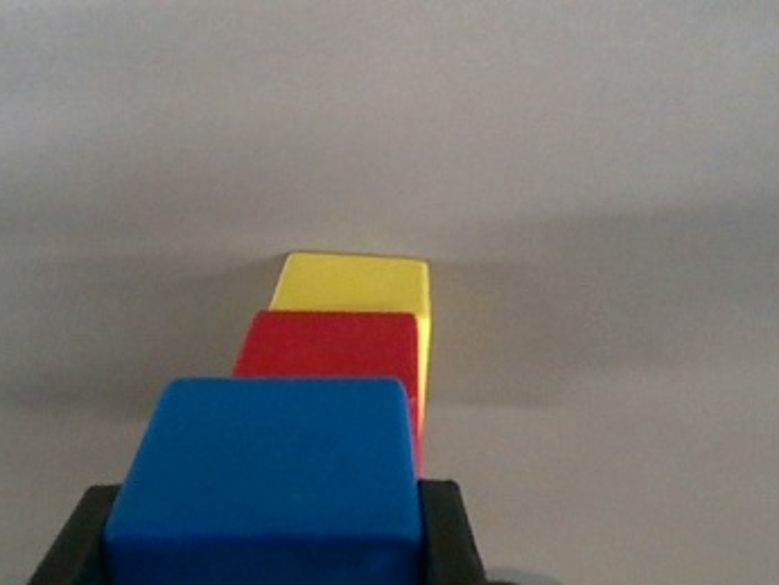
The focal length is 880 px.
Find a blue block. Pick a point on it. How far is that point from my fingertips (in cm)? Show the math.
Where the fingertips would meet: pixel (271, 523), depth ≈ 16.4 cm
Blue block: pixel (263, 518), depth ≈ 13.5 cm
Forward = object depth - fingertip depth = 13.5 - 16.4 = -2.9 cm
Right of the fingertips ≈ 0.1 cm
Down from the fingertips ≈ -1.1 cm
Distance = √(forward² + right² + down²) = √((-2.9)² + 0.1² + (-1.1)²) = 3.1 cm
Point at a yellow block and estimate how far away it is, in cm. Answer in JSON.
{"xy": [355, 283], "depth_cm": 28.7}
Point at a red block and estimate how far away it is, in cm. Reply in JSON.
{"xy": [328, 346], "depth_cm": 24.1}
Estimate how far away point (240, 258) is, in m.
0.313
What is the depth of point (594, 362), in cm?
31.4
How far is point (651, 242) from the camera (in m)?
0.298
